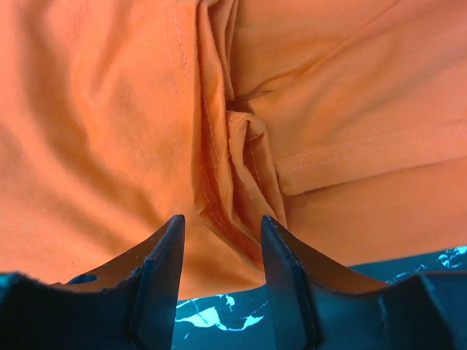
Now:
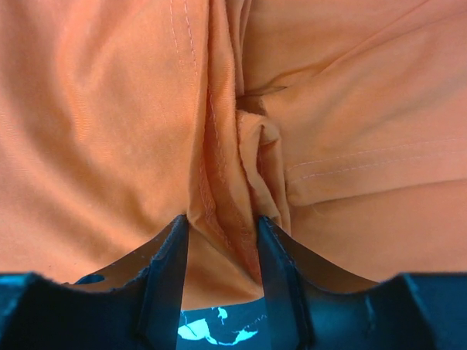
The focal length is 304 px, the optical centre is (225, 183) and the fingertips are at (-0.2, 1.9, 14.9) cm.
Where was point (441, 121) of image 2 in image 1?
[412, 111]
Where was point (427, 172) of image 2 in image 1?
[405, 158]
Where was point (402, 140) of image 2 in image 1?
[378, 130]
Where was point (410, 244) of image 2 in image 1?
[396, 225]
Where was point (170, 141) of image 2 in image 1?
[172, 144]
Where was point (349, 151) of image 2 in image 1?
[331, 143]
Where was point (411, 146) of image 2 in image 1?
[387, 135]
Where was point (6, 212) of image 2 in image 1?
[34, 216]
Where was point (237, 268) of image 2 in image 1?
[241, 257]
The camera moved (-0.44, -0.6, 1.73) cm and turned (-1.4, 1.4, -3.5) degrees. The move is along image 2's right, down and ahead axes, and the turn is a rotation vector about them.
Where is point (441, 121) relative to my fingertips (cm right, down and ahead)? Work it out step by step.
Match in image 1: (412, 111)
Lens distortion: small
Corrected for the turn = (412, 111) rotated by (1.4, -1.4, 3.5) degrees = (407, 115)
Parallax in x = 407 - 441 = -34 px
Pixels from centre = 407 - 225 = 182 px
Depth = (focal length * move right - pixels from centre * move ahead) / parallax = (304 * (-0.44) - 182 * 1.73) / (-34) = (-133.76 - 314.86) / (-34) = -448.62 / (-34) = 13.2 cm
Right of the camera = (x - centre x) * depth / focal length = (441 - 225) * 13.2 / 304 = 9.4 cm
Down from the camera = (y - centre y) * depth / focal length = (121 - 183) * 13.2 / 304 = -2.7 cm
From the fingertips = (right, down, depth) - fingertips = (9.4, -2.7, 13.2) - (-0.2, 1.9, 14.9) = (9.6, -4.6, -1.7) cm
Would the fingertips close on that exact spot? no
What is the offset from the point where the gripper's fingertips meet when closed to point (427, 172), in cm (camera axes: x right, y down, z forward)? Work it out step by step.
Match in image 1: (405, 158)
Lens distortion: small
Corrected for the turn = (405, 158) rotated by (1.4, -1.4, 3.5) degrees = (397, 162)
Parallax in x = 397 - 427 = -30 px
Pixels from centre = 397 - 225 = 172 px
Depth = (focal length * move right - pixels from centre * move ahead) / parallax = (304 * (-0.44) - 172 * 1.73) / (-30) = (-133.76 - 297.56) / (-30) = -431.32 / (-30) = 14.4 cm
Right of the camera = (x - centre x) * depth / focal length = (427 - 225) * 14.4 / 304 = 9.6 cm
Down from the camera = (y - centre y) * depth / focal length = (172 - 183) * 14.4 / 304 = -0.5 cm
From the fingertips = (right, down, depth) - fingertips = (9.6, -0.5, 14.4) - (-0.2, 1.9, 14.9) = (9.8, -2.4, -0.5) cm
Would the fingertips close on that exact spot? no
